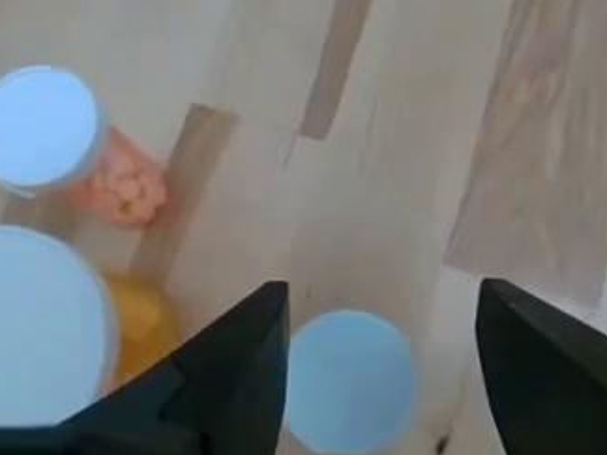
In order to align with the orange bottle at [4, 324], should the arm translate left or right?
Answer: The answer is left.
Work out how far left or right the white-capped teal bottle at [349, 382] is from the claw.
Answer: For the white-capped teal bottle at [349, 382]: 0.3 inches left.
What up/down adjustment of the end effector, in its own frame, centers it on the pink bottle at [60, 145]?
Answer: The up/down offset of the pink bottle at [60, 145] from the tool axis, in the gripper frame, is 0.9 inches up.
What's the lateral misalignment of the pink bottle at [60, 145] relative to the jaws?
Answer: Close to 2.6 inches left.
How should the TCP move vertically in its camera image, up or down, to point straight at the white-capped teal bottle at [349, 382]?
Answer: Nudge it down.
